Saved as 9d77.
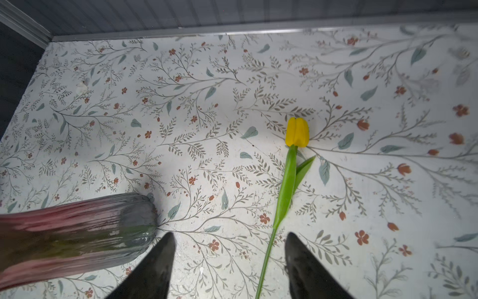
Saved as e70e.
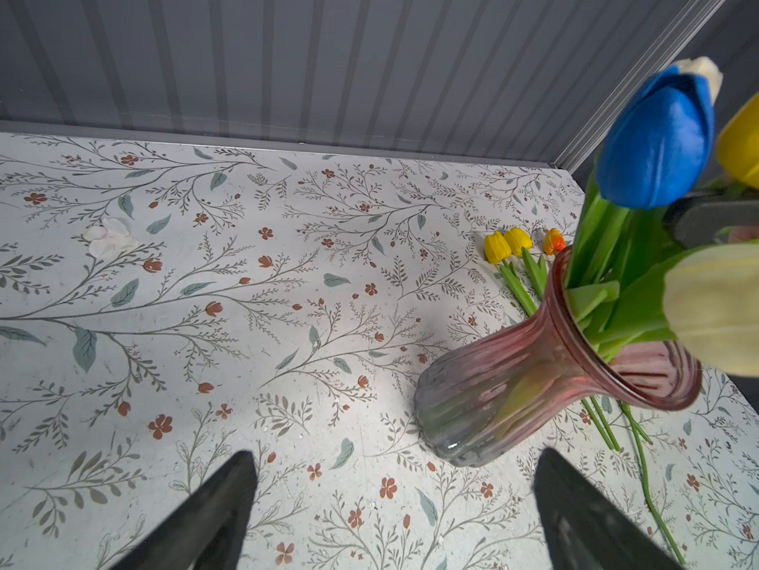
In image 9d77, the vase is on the left.
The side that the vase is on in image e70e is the right.
